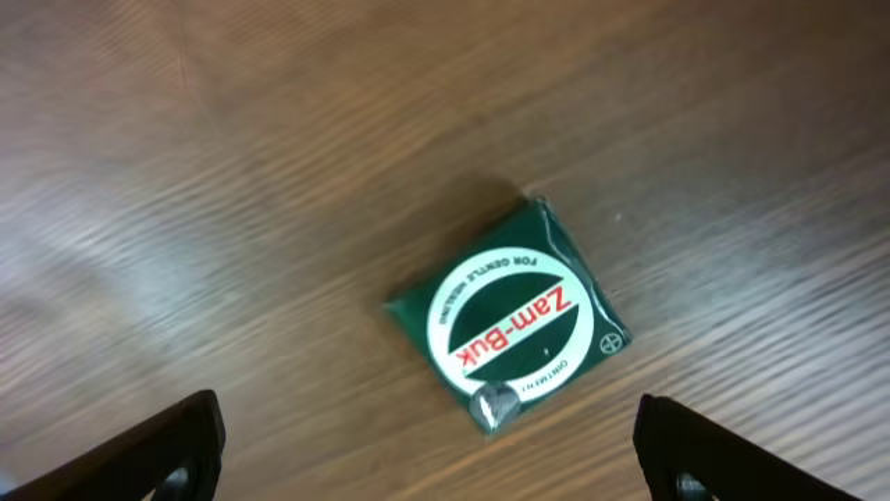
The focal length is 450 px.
The left-right offset of the dark green box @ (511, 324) with respect to the end effector is 24 millimetres to the right.
Along the gripper's pointing direction, the dark green box lies ahead of the fingertips by 58 millimetres.
